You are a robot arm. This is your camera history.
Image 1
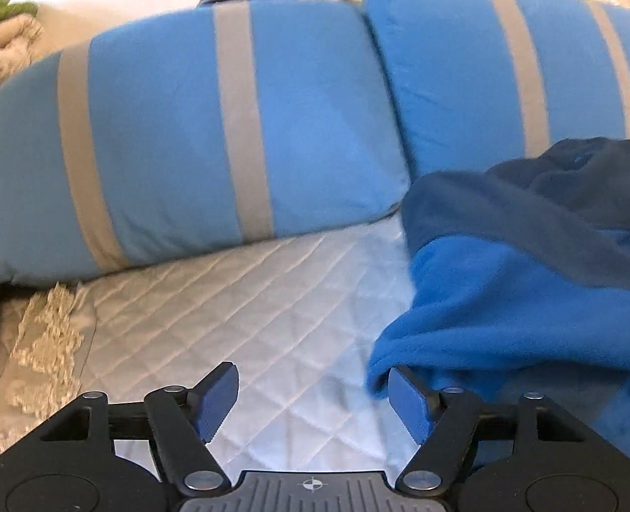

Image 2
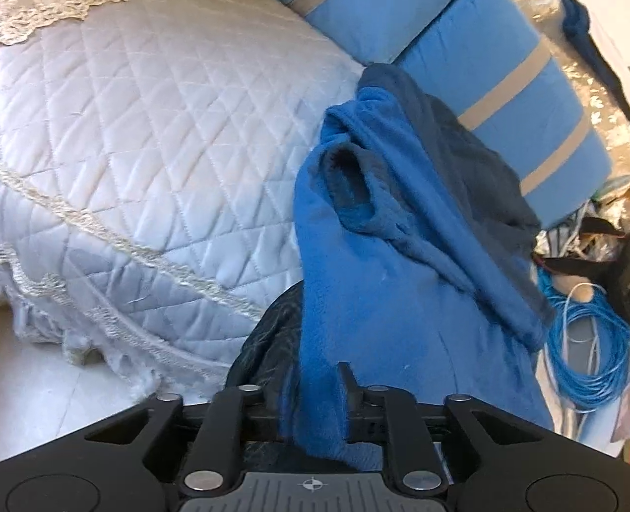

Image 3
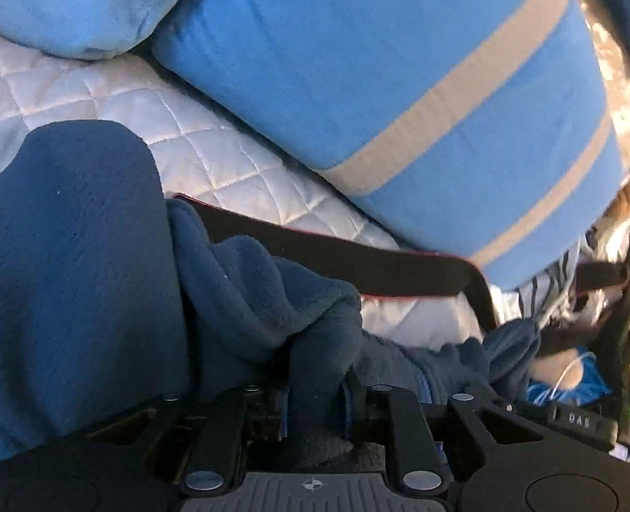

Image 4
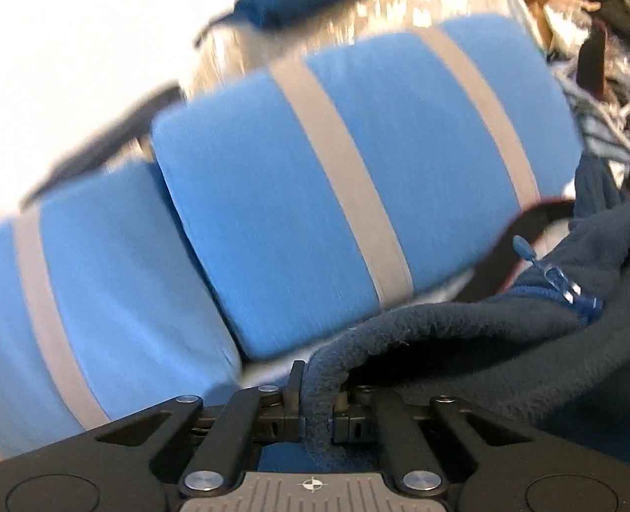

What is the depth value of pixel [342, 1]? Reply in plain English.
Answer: About 490 millimetres from the camera.
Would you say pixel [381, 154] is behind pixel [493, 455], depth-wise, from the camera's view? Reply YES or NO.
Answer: YES
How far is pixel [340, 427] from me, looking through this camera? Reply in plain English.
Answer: I'd say 92 millimetres.
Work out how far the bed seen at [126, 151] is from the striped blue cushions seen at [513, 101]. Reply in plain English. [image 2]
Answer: Roughly 734 millimetres.
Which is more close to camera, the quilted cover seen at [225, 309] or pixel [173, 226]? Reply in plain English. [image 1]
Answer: That's the quilted cover seen at [225, 309].
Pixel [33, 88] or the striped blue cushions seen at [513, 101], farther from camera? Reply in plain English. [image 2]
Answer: The striped blue cushions seen at [513, 101] is the farther one.
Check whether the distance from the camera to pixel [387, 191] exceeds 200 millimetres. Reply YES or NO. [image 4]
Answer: YES
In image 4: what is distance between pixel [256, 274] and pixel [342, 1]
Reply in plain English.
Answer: Somewhere around 454 millimetres.
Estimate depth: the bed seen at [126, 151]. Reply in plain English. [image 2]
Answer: It's roughly 266 millimetres from the lens.
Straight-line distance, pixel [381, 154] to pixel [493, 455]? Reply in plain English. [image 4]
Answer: 395 millimetres
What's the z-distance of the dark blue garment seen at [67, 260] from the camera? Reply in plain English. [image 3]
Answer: It's about 79 millimetres away.
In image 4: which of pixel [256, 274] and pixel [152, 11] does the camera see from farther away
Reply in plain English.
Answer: It's pixel [152, 11].
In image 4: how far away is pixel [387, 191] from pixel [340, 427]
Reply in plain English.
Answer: Around 358 millimetres.
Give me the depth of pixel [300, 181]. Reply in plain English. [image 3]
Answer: Approximately 316 millimetres.
